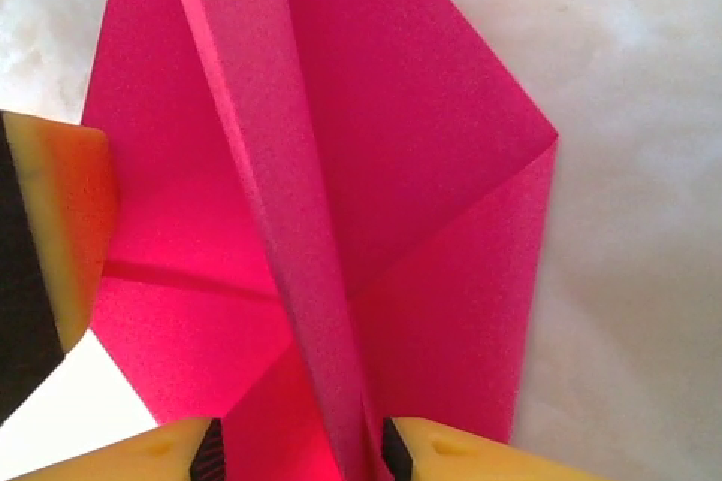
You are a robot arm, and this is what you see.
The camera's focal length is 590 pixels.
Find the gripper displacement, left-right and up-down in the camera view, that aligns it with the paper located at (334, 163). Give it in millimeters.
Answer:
Right: 6mm and up: 36mm
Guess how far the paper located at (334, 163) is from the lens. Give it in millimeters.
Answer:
About 105mm
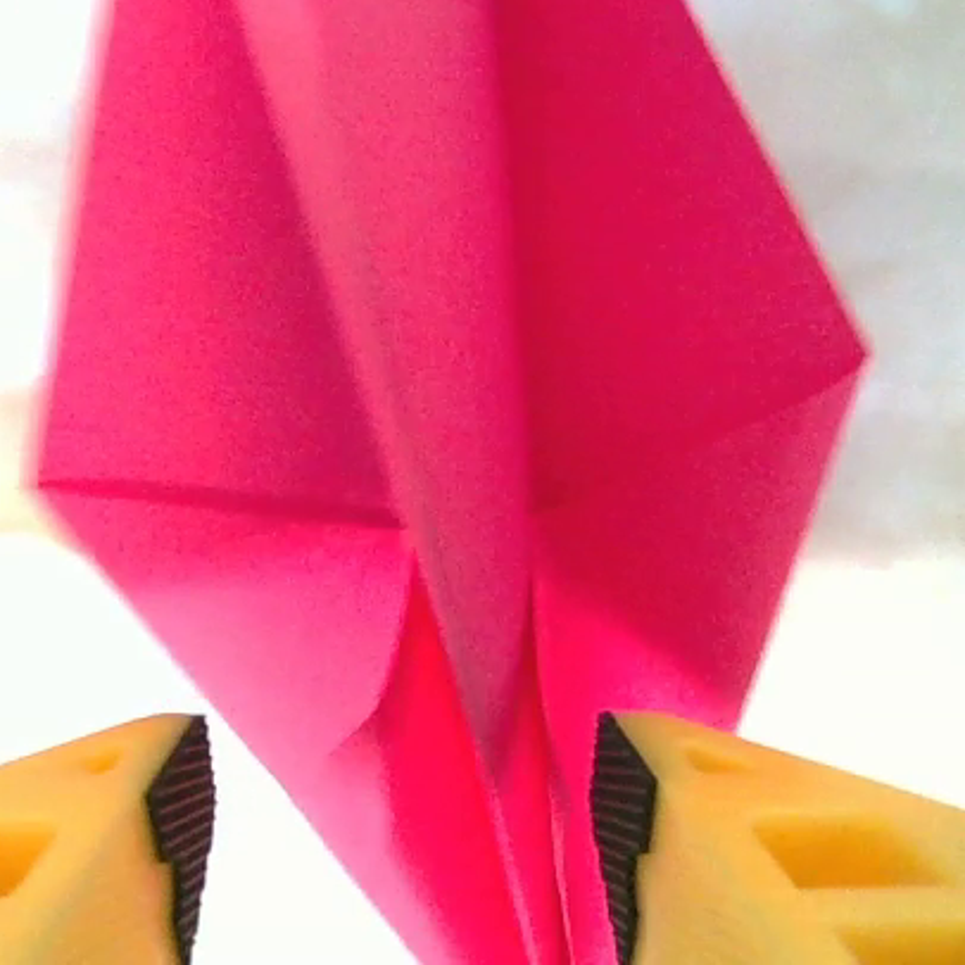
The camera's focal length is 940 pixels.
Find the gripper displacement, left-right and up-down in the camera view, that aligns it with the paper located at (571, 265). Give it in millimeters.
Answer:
Right: 23mm and up: 35mm
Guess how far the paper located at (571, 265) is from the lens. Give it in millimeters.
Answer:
About 125mm
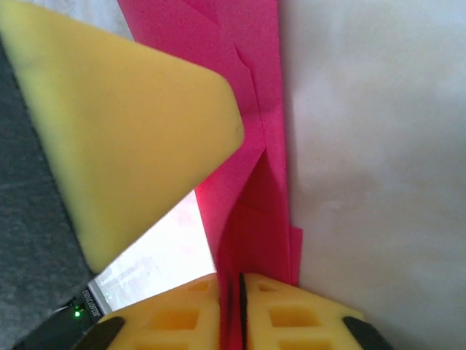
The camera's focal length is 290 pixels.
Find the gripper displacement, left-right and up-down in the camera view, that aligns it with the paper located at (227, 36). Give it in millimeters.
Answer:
Left: 2mm and up: 73mm
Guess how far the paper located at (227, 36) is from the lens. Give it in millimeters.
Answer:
About 77mm
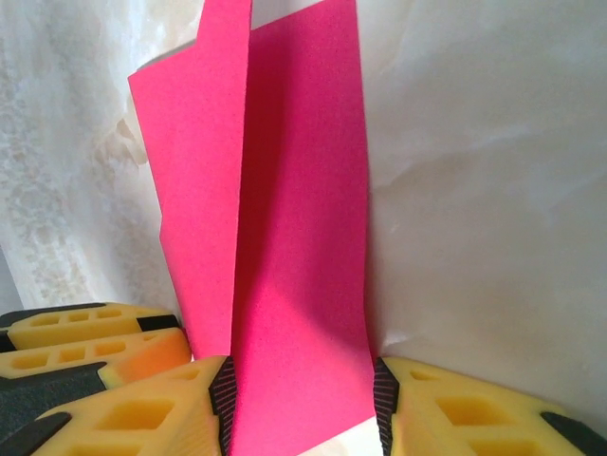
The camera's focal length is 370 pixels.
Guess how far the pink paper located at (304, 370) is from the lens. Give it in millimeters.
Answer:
About 110mm
